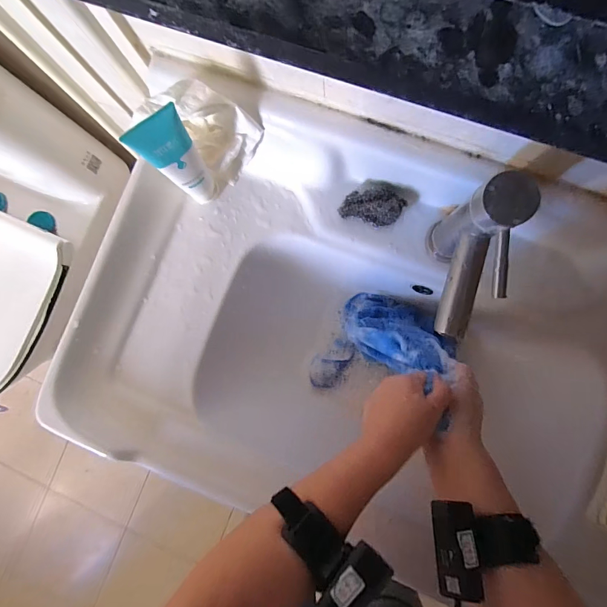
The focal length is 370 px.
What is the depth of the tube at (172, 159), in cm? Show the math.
Opposite edges: (147, 116), (204, 203)
Physical span: about 11.8 cm
Span in pixels = sqrt((204 - 147)^2 + (203 - 116)^2) = 104 px
Depth = focal length * physical span / span in pixels = 370 * 11.8 / 104 = 42.0 cm
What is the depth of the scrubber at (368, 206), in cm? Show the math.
Opposite edges: (345, 197), (402, 212)
Physical span: about 7.3 cm
Span in pixels = sqrt((402 - 345)^2 + (212 - 197)^2) = 59 px
Depth = focal length * physical span / span in pixels = 370 * 7.3 / 59 = 45.8 cm
